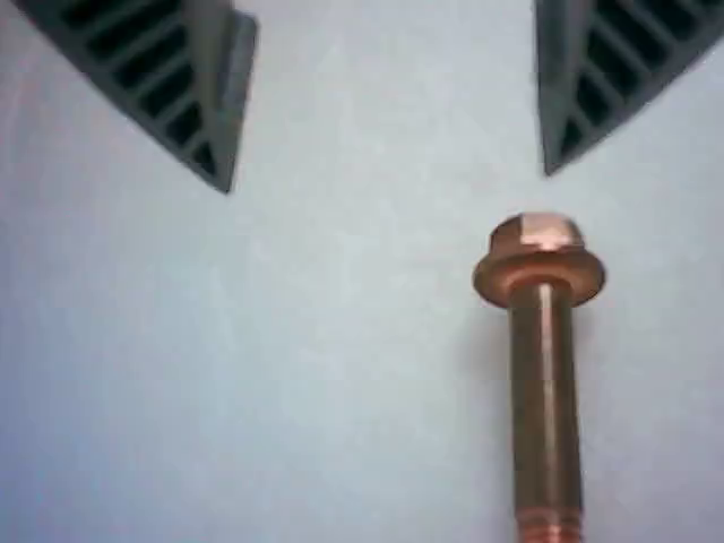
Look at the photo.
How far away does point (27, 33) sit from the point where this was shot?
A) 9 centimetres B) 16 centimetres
B
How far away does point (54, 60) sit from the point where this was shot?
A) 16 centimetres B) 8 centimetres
A
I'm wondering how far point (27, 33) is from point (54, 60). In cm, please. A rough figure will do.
1 centimetre
